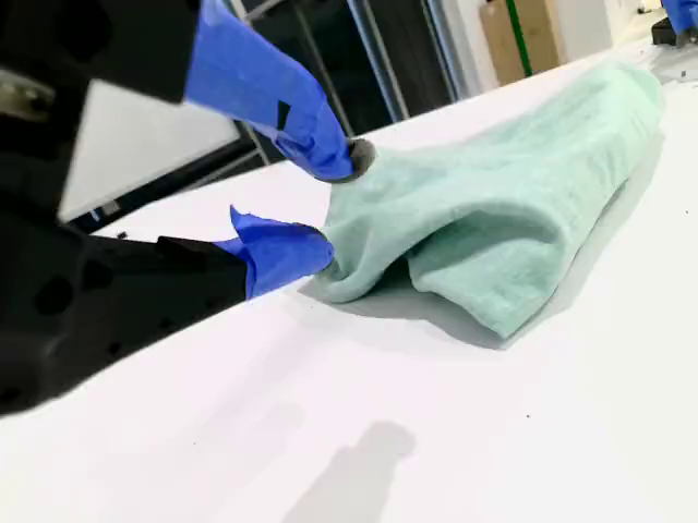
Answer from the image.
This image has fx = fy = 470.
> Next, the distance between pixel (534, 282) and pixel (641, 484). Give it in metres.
0.066 metres
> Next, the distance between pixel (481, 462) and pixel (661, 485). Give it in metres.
0.034 metres
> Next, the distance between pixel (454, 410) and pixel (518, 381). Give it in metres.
0.019 metres
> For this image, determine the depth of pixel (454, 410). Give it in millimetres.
125 millimetres
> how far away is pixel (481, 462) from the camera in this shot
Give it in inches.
4.2 inches
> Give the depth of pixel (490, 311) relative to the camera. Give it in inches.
5.5 inches
